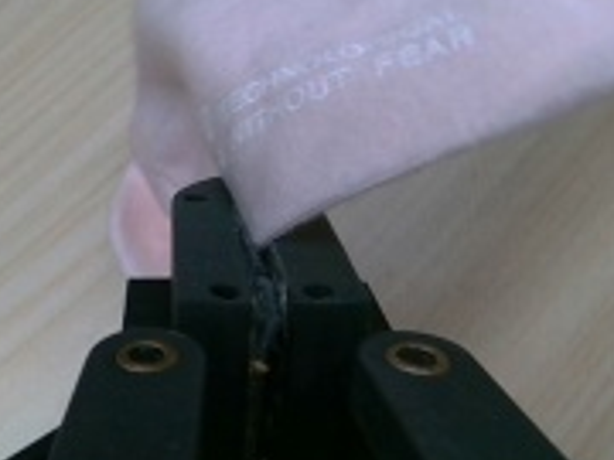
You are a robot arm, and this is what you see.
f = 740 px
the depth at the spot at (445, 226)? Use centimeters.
17.7 cm.
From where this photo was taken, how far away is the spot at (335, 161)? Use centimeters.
9.4 cm.
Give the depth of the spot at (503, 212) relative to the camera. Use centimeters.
17.8 cm.
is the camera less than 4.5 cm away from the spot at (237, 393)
No.
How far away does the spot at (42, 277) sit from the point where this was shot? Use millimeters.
177 mm.
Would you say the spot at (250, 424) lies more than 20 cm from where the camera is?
No.
